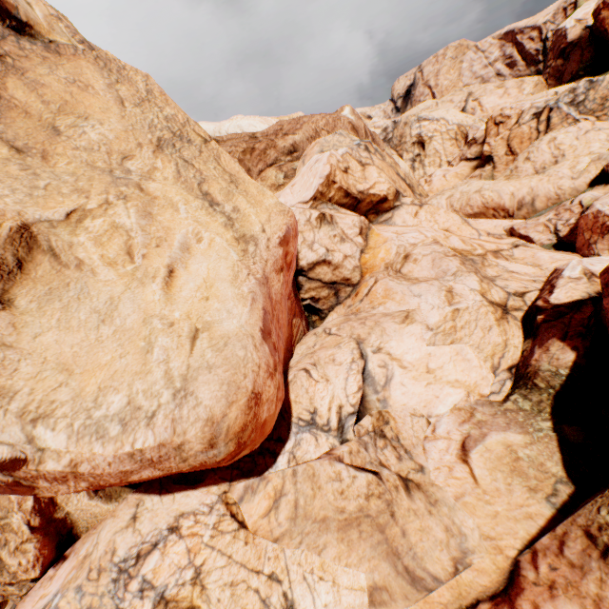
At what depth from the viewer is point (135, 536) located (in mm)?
6395

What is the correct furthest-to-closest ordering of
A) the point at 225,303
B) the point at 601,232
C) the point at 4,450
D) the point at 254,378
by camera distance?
the point at 601,232 > the point at 225,303 > the point at 254,378 > the point at 4,450

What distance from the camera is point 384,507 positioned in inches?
279

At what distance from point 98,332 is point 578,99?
1581 inches

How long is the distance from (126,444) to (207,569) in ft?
14.3

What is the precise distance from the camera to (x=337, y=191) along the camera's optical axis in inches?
594

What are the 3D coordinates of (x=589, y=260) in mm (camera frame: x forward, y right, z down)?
(9758, 9133, -1418)

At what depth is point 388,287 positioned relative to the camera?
467 inches

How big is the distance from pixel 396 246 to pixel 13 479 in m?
12.6

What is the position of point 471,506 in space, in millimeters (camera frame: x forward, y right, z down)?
(7223, 3961, 4796)

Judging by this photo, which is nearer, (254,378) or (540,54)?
(254,378)

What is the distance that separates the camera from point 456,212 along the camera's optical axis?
1662 cm

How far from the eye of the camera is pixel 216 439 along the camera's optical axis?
4535mm

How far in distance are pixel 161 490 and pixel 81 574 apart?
1881 mm

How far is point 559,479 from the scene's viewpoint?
6.95 m

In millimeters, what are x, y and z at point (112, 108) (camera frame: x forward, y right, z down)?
(9594, -6041, -6161)

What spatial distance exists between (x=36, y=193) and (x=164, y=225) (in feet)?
7.53

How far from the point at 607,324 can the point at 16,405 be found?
1112cm

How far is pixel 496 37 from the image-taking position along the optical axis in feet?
258

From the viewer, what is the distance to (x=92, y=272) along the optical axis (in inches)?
217

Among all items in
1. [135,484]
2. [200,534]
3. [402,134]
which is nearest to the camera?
[200,534]
